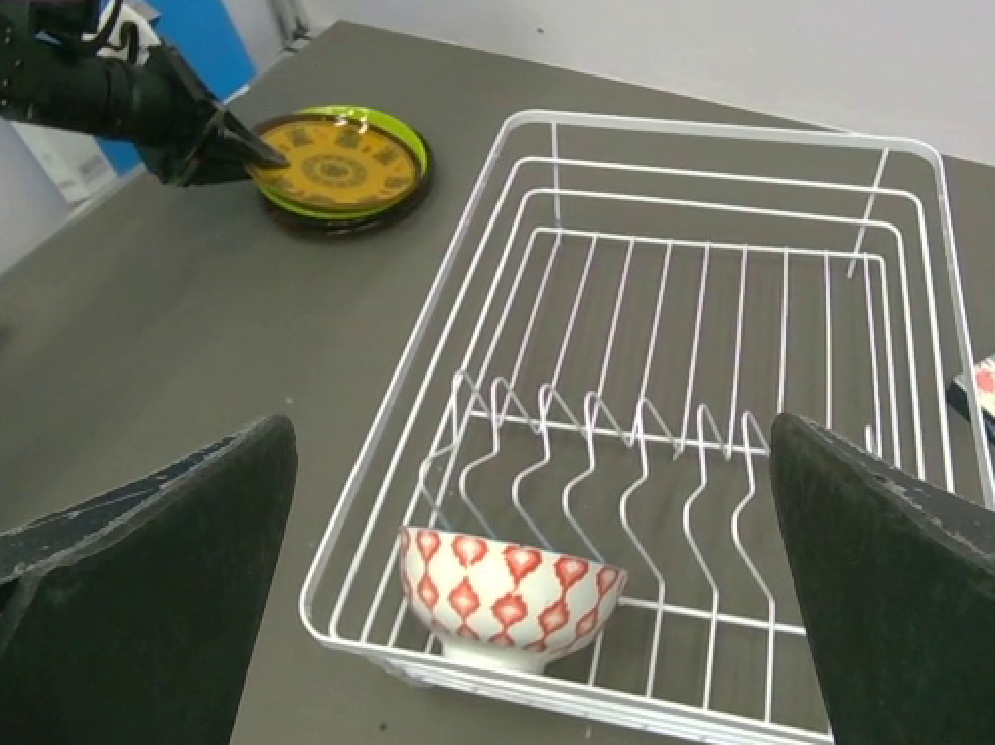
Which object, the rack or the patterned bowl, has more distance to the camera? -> It's the rack.
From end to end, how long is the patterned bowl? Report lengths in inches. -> 3.7 inches or so.
